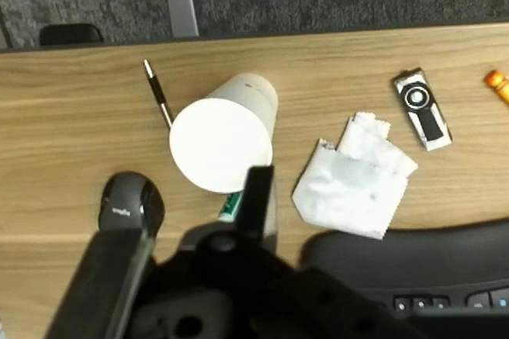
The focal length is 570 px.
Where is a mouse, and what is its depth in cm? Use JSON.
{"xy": [133, 209], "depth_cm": 61.3}
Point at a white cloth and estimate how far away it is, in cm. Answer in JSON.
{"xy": [350, 188], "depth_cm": 59.6}
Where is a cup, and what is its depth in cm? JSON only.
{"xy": [223, 126], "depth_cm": 47.5}
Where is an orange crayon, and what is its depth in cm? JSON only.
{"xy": [495, 80], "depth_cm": 53.2}
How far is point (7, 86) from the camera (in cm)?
60.5
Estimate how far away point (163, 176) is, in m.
0.630
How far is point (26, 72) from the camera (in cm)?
59.6
